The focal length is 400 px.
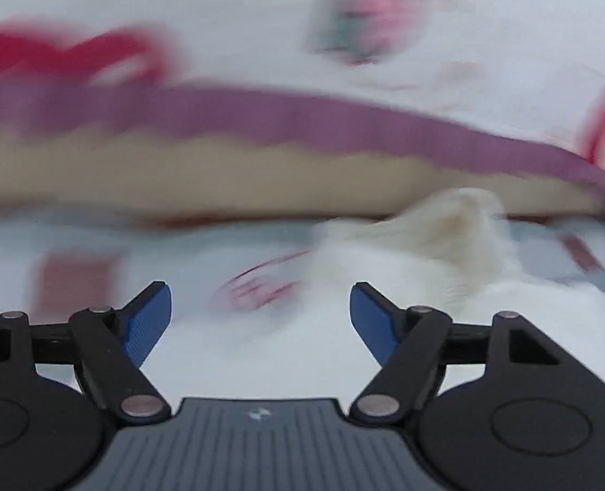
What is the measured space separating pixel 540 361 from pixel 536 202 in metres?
0.473

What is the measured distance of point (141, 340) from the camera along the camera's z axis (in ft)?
0.328

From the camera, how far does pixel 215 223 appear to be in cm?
33.6

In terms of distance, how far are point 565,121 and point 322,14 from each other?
311 millimetres

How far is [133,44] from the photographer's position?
0.213m

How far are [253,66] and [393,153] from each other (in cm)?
14.4

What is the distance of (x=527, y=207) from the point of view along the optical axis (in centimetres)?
47.1

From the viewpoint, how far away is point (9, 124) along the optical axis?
21.8 cm

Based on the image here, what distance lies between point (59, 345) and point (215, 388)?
0.170m

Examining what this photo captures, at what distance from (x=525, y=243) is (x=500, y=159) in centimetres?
14.9

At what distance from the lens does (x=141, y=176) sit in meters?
0.281

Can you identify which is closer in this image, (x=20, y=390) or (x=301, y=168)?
(x=20, y=390)

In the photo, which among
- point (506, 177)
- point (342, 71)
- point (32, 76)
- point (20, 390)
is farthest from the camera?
point (506, 177)

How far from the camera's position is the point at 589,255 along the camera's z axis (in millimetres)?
505

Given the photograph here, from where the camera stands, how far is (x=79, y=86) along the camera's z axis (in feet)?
0.715

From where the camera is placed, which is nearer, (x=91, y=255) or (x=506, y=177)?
(x=91, y=255)

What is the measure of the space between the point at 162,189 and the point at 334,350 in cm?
17.6

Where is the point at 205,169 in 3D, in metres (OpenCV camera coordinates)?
(-0.073, -0.057, 0.293)

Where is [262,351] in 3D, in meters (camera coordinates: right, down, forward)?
(-0.026, 0.072, 0.267)

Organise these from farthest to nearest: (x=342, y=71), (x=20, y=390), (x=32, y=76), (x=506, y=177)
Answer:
(x=506, y=177), (x=342, y=71), (x=32, y=76), (x=20, y=390)

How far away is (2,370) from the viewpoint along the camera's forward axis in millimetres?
60

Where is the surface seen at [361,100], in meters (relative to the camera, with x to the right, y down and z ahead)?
(0.048, -0.111, 0.296)

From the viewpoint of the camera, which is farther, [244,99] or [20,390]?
[244,99]
